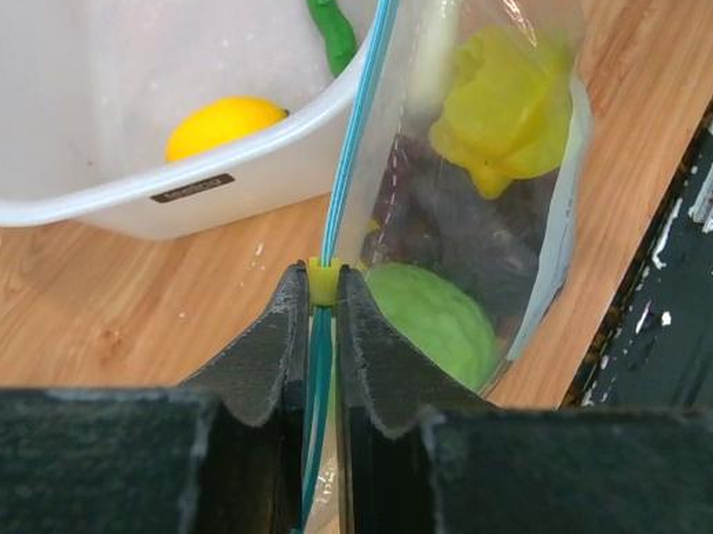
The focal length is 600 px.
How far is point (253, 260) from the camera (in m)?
0.407
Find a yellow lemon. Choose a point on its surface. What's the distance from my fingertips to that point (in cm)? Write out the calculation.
Where the fingertips would meet: pixel (325, 280), depth ≈ 14.9 cm
Yellow lemon: pixel (236, 115), depth ≈ 37.5 cm
Forward = object depth - fingertip depth = 37.5 - 14.9 = 22.6 cm
Right of the fingertips ≈ -5.8 cm
Down from the fingertips ≈ -7.7 cm
Straight-line distance = √(forward² + right² + down²) = √(22.6² + (-5.8)² + (-7.7)²) = 24.6 cm
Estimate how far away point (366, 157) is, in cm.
16.9
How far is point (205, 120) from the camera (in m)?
0.375
